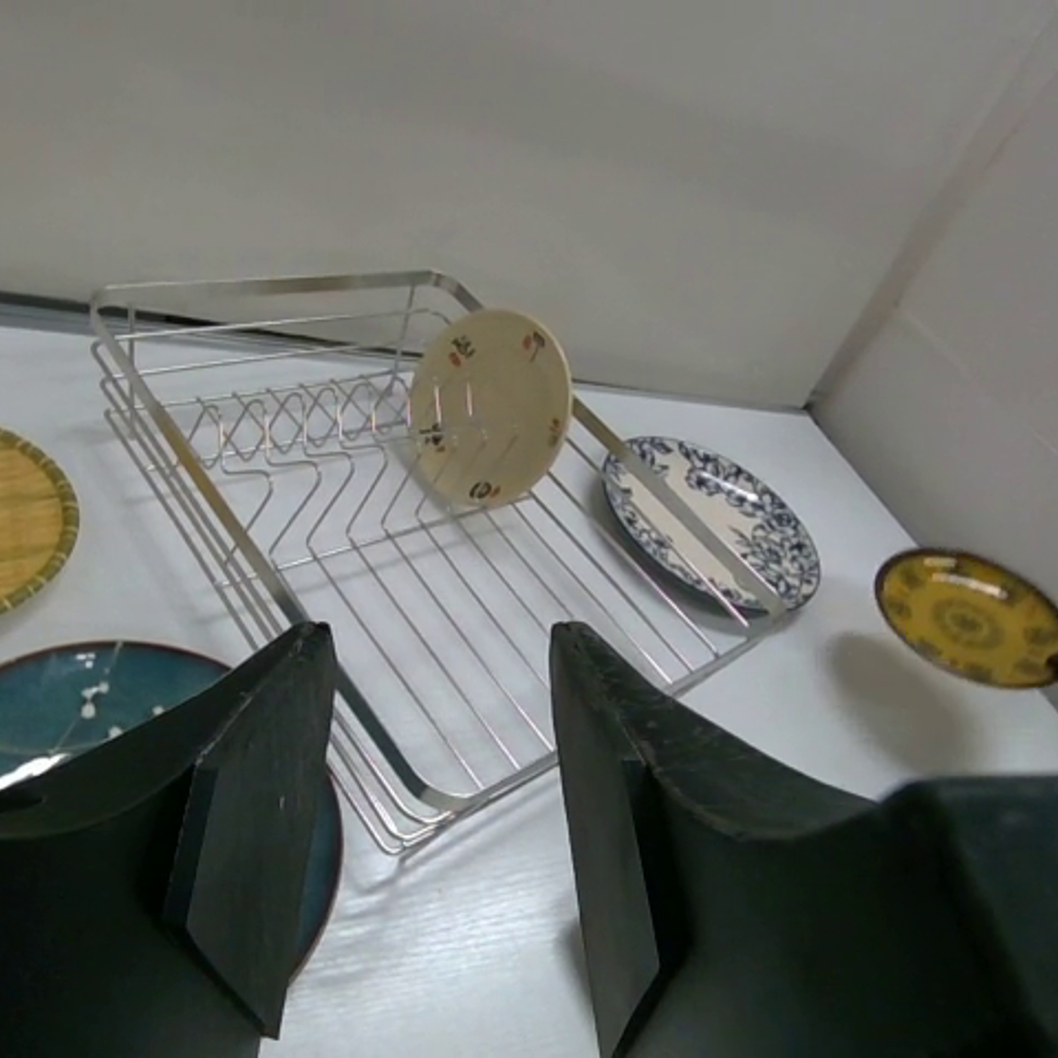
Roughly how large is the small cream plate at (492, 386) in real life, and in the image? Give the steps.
Real span: about 14.7 cm
Edges: (491, 309), (491, 505)
Span in pixels = 505 - 309 = 196 px
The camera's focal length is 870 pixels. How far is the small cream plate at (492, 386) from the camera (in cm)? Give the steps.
Depth = focal length * real span / span in pixels = 870 * 14.7 / 196 = 65.2 cm
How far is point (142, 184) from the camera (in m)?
0.655
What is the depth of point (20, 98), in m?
0.589
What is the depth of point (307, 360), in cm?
76.5
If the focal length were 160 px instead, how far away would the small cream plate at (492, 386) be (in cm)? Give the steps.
Depth = focal length * real span / span in pixels = 160 * 14.7 / 196 = 12.0 cm
